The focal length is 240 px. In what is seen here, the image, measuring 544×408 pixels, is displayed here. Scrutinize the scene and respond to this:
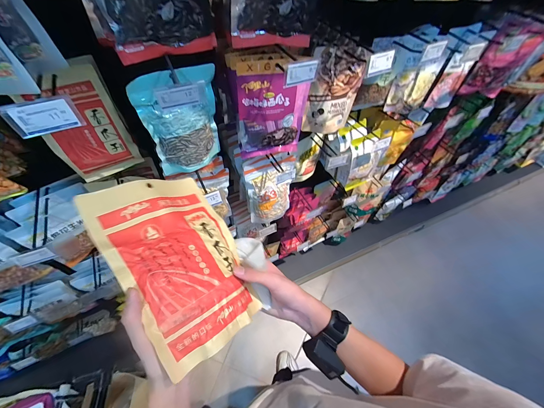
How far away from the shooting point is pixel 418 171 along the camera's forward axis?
1289 millimetres

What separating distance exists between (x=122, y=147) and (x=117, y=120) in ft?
0.21

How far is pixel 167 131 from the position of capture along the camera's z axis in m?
0.54

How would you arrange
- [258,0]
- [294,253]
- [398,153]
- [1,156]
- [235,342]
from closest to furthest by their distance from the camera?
[258,0]
[1,156]
[398,153]
[235,342]
[294,253]

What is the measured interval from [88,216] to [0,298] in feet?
2.67

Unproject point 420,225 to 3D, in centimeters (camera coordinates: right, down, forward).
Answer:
(112.5, 16.4, 184.6)

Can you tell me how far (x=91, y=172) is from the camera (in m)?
0.59

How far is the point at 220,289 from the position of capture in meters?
0.34

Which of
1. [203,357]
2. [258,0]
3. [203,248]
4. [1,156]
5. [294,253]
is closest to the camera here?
[203,357]

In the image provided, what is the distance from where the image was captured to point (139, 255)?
12.23 inches

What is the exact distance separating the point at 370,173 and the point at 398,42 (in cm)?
44.8

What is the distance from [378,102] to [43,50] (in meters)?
0.83

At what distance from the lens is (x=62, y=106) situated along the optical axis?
1.110 ft

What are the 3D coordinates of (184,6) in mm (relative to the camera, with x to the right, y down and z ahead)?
(-148, -332, 411)

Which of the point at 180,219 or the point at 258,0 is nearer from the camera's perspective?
the point at 180,219

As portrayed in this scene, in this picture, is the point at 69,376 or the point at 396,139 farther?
the point at 69,376

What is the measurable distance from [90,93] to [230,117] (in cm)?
33.9

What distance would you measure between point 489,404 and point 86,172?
79.1 centimetres

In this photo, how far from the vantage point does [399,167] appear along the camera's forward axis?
4.031 feet

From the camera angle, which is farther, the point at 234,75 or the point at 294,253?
the point at 294,253

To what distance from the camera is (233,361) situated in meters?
1.34

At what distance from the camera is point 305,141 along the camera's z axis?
856 millimetres

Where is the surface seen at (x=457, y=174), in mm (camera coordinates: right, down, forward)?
(1246, -199, 1642)
